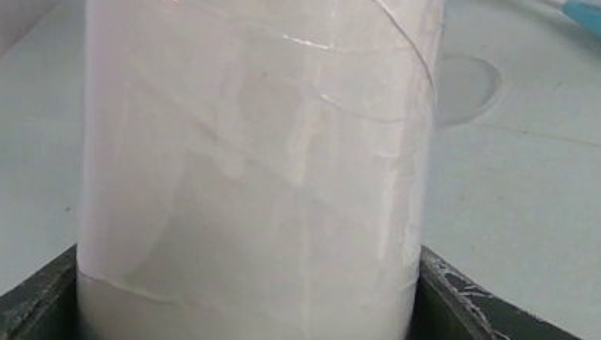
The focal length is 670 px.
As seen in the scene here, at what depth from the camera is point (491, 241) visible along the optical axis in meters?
0.35

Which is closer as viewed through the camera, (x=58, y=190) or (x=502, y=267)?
(x=502, y=267)

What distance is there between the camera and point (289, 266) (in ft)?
0.31

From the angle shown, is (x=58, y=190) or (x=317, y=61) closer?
(x=317, y=61)

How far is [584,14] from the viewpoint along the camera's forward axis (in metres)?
0.41

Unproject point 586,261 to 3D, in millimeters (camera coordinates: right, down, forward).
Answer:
(135, 44, 324)

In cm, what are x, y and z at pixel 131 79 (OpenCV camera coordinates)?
(-2.4, -1.3, 9.3)

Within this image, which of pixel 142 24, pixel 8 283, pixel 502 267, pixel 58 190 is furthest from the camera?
pixel 58 190

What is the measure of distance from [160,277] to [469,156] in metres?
0.32

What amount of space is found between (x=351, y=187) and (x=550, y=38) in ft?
1.23

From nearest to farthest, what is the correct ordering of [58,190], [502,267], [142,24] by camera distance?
[142,24] → [502,267] → [58,190]

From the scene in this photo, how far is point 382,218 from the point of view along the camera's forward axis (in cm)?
10.2

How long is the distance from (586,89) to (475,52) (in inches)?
3.04

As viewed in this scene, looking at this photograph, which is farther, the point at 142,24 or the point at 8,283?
the point at 8,283

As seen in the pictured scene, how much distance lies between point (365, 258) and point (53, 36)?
0.63m

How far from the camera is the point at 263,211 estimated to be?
9.3 centimetres

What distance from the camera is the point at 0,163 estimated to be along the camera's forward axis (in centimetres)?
54.1

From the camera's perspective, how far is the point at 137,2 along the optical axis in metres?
0.09

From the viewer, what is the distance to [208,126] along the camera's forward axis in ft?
0.30

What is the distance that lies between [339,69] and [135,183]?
0.03 m

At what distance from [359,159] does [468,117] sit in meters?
0.33

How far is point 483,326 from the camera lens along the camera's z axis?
0.312 ft

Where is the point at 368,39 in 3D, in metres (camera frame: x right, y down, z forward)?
(0.009, -0.018, 0.094)
